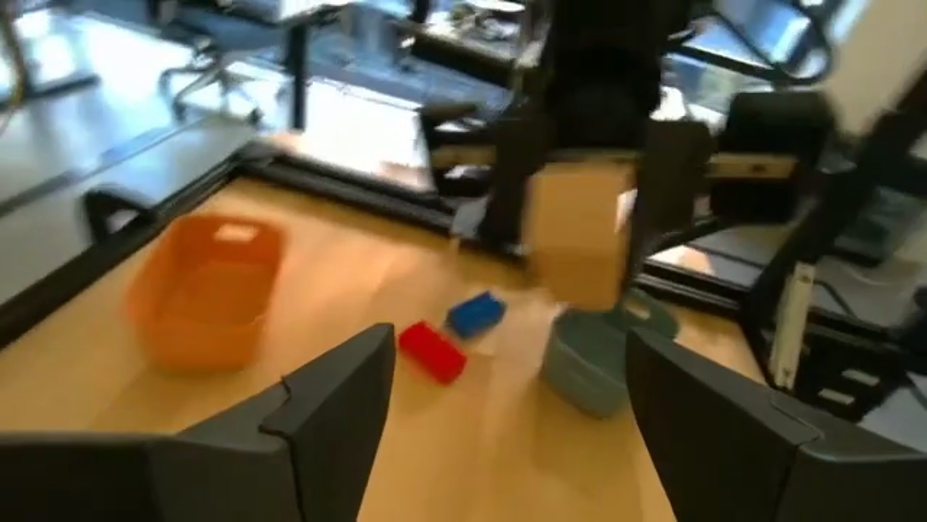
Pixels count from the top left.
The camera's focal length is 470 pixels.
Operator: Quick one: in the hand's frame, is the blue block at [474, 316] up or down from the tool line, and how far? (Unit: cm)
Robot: down by 16.8
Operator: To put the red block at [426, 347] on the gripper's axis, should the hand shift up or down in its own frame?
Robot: down
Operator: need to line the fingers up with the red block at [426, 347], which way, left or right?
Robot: left
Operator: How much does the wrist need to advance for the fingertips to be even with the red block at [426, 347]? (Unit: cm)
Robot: 29.9
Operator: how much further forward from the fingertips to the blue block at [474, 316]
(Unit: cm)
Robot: 35.7
